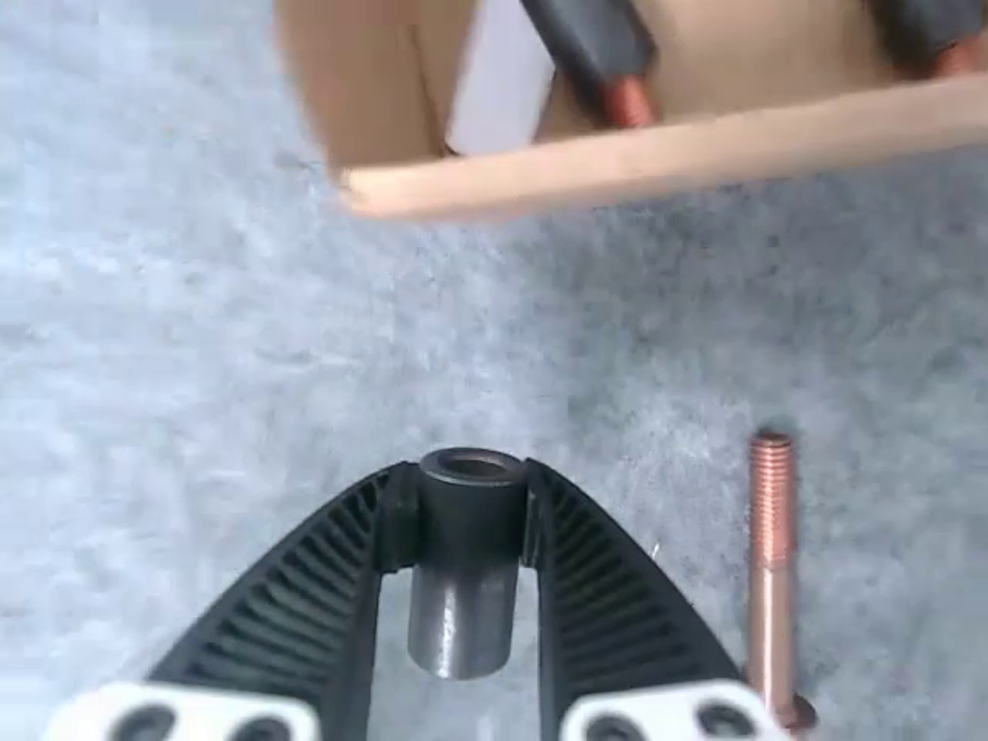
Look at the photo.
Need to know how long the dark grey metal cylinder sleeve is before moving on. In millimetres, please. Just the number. 40
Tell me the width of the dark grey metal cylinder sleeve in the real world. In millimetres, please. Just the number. 18
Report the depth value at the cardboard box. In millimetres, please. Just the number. 143
